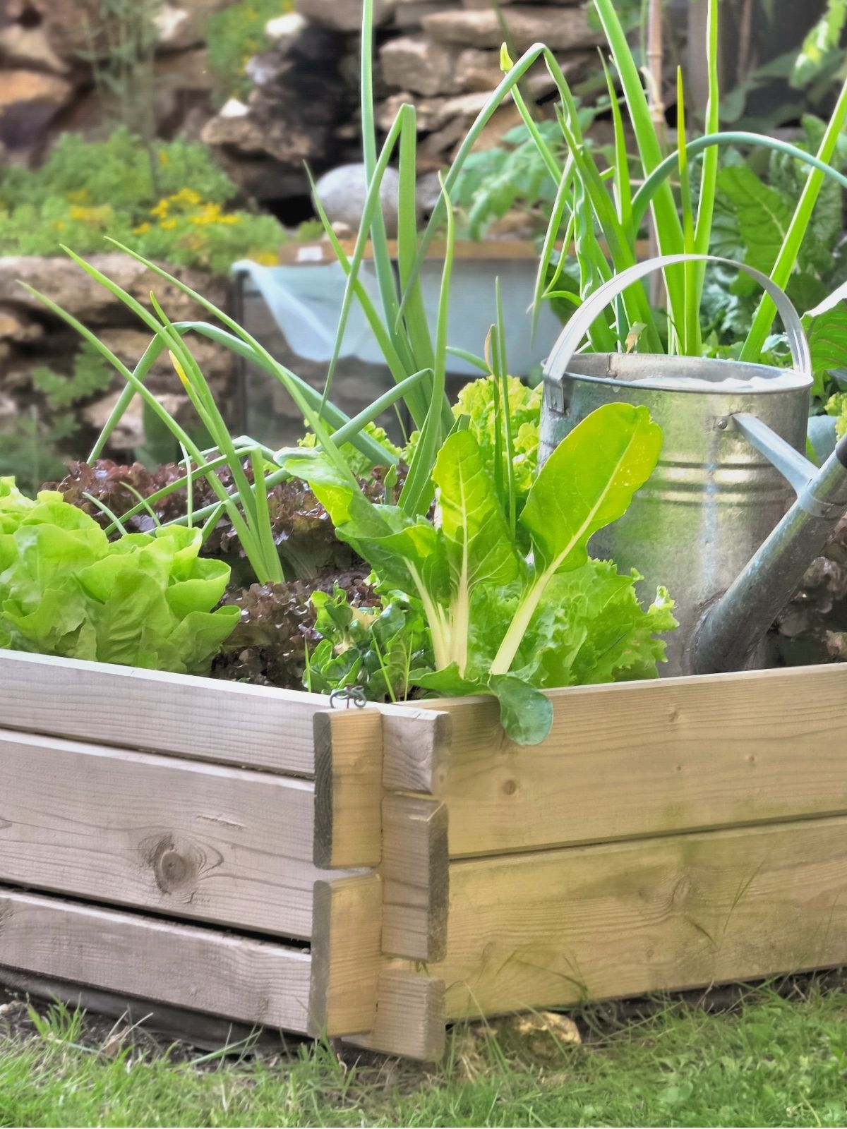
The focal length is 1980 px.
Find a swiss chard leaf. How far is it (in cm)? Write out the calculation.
Pixel: (589, 483)
Edge pixels: (536, 567), (643, 409)
Apparent size = sqrt((643 - 536)**2 + (567 - 409)**2) = 191 px
Real size ~ 14.0 cm
Distance = focal length * real size / apparent size = 1980 * 14.0 / 191 = 145.1 cm
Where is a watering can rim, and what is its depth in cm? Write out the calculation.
Pixel: (692, 361)
Edge pixels: (545, 366), (813, 382)
Apparent size = sqrt((813 - 545)**2 + (382 - 366)**2) = 268 px
Real size ~ 23.3 cm
Distance = focal length * real size / apparent size = 1980 * 23.3 / 268 = 172.1 cm
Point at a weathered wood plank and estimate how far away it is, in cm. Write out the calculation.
Pixel: (415, 878)
Edge pixels: (412, 796), (418, 960)
Apparent size = sqrt((418 - 412)**2 + (960 - 796)**2) = 164 px
Real size ~ 12.0 cm
Distance = focal length * real size / apparent size = 1980 * 12.0 / 164 = 144.9 cm
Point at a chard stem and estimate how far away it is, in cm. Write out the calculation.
Pixel: (519, 624)
Edge pixels: (496, 673), (548, 568)
Apparent size = sqrt((548 - 496)**2 + (673 - 568)**2) = 117 px
Real size ~ 8.9 cm
Distance = focal length * real size / apparent size = 1980 * 8.9 / 117 = 150.6 cm
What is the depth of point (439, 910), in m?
1.441
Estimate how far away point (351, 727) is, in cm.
143.7
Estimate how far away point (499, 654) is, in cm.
150.8
